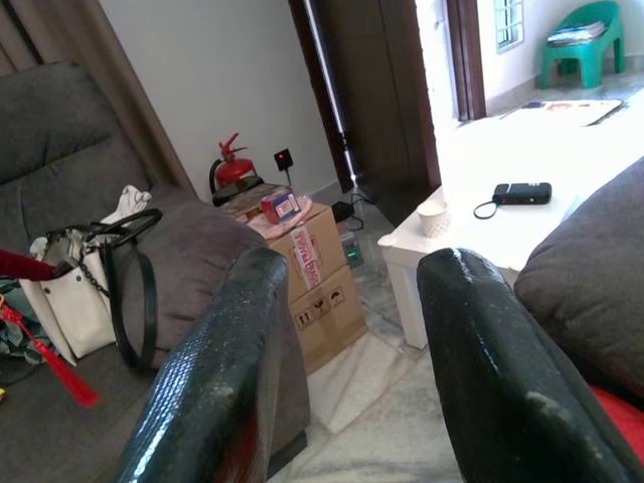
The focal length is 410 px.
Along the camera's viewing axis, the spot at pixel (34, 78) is 38.6 inches out.
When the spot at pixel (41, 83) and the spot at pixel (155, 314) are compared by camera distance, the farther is the spot at pixel (41, 83).
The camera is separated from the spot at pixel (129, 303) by 27.3 inches.
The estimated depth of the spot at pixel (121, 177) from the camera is 40.5 inches.
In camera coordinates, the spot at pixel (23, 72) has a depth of 39.0 inches.
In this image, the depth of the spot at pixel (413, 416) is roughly 37.0 inches.
